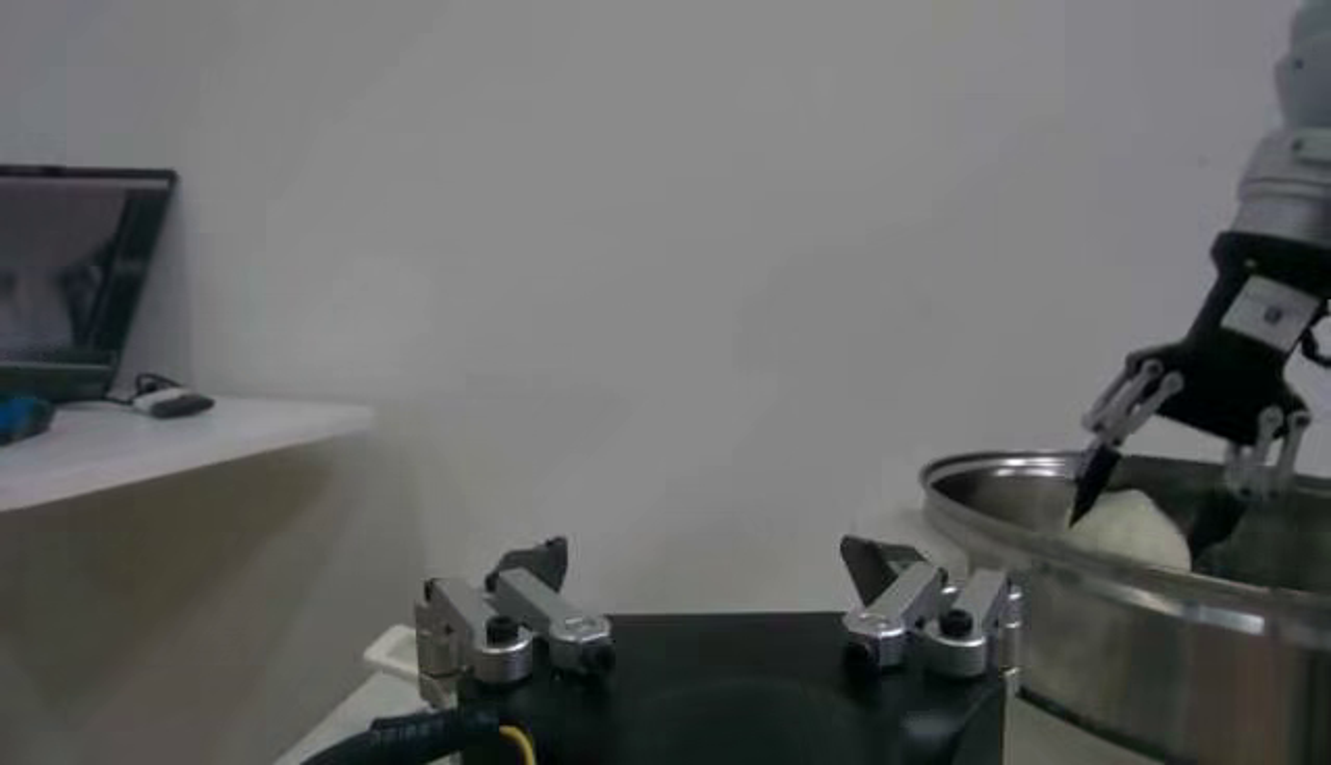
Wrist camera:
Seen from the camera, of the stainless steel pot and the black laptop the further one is the black laptop.
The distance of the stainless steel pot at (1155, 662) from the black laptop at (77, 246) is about 36 inches.
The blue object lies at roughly 17 inches from the camera.
